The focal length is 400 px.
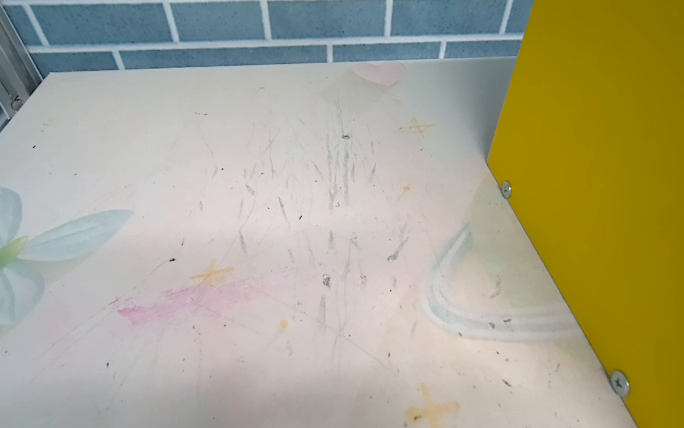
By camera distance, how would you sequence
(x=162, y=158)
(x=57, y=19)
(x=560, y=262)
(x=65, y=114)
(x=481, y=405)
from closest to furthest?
(x=481, y=405) → (x=560, y=262) → (x=162, y=158) → (x=65, y=114) → (x=57, y=19)

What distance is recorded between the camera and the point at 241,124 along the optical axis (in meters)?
0.34

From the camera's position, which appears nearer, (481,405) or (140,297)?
(481,405)

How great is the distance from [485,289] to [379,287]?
0.194 ft

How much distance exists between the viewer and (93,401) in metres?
0.18

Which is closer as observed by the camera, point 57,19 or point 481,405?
point 481,405

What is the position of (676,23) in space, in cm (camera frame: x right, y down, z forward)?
(11.7, -6.2, 13.8)

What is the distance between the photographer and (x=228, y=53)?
433 mm

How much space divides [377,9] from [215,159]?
230 millimetres

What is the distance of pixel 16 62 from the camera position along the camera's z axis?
406 millimetres

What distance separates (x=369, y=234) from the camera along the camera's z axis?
24.9 centimetres

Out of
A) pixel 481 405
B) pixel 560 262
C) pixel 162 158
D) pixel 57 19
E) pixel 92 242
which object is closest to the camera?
pixel 481 405

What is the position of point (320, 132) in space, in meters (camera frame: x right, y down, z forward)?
(-0.017, -0.060, 0.327)

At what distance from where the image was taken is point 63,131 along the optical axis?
0.34 metres

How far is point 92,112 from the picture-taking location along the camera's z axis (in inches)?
13.88

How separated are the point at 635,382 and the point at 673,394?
0.69 inches

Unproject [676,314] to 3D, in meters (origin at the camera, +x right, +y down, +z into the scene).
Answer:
(0.126, 0.036, 0.143)

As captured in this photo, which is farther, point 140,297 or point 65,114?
point 65,114

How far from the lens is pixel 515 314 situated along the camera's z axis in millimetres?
206

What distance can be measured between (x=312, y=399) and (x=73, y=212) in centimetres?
20.4

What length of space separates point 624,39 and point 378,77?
246 mm

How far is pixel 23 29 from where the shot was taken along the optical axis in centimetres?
40.7

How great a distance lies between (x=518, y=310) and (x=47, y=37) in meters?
0.48
